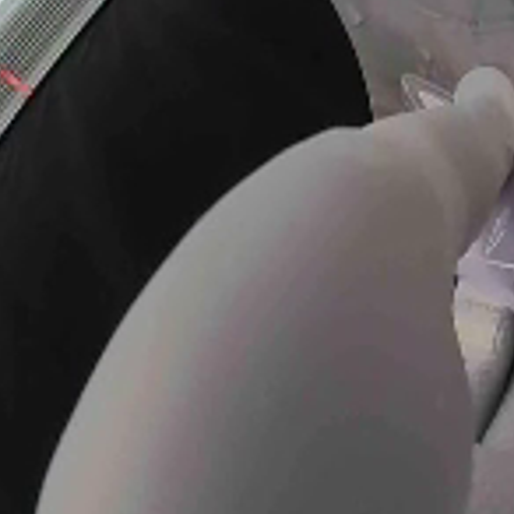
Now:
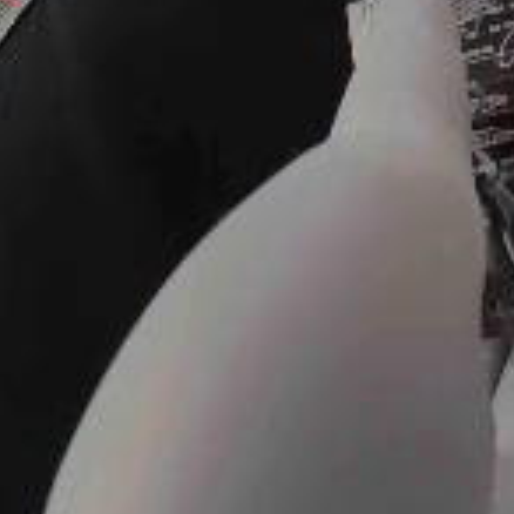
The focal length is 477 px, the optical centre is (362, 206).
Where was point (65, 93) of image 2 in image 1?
[73, 180]
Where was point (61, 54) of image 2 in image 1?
[68, 139]
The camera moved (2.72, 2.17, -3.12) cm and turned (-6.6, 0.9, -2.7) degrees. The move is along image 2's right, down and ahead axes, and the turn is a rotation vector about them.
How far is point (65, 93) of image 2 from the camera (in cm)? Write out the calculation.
In image 1: (73, 180)
Lens distortion: too large to triangulate
Estimated depth ≈ 92.9 cm
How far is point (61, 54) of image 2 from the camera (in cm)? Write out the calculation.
In image 1: (68, 139)
Lens distortion: too large to triangulate
Estimated depth ≈ 98.7 cm
